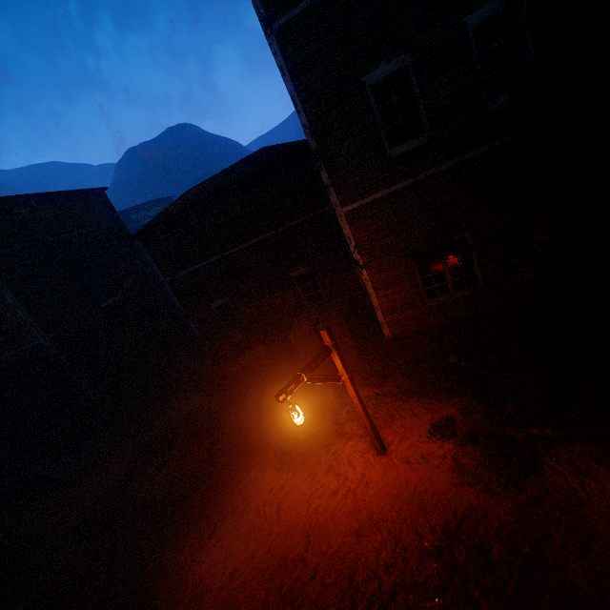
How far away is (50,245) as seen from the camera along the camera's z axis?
15.0 m

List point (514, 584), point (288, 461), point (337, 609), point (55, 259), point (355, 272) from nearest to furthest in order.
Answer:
point (514, 584) → point (337, 609) → point (288, 461) → point (355, 272) → point (55, 259)

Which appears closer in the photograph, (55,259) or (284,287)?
(284,287)

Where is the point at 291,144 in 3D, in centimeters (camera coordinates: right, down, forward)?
(-46, -538, 1022)

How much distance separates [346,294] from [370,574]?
832cm

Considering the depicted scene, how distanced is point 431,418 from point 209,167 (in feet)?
274

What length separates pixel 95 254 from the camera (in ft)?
55.9

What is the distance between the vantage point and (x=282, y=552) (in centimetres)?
593

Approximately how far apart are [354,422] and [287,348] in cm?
595

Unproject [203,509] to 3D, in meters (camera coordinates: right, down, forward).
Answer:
(-2.57, 5.17, 7.72)

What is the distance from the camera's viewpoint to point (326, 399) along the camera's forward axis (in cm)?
949

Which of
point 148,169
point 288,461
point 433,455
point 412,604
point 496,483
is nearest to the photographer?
point 412,604

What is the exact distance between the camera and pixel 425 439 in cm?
678

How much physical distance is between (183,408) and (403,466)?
32.8 ft

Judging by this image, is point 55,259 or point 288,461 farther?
point 55,259

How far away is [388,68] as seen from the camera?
6.26m

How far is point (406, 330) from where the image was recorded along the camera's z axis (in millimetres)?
8680

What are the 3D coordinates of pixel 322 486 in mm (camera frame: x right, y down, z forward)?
(395, 4063, 6824)

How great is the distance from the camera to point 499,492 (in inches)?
207

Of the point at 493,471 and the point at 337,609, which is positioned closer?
the point at 337,609

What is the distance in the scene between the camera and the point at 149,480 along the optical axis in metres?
9.70

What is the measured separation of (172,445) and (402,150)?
11.7 metres

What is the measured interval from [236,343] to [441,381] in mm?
7411
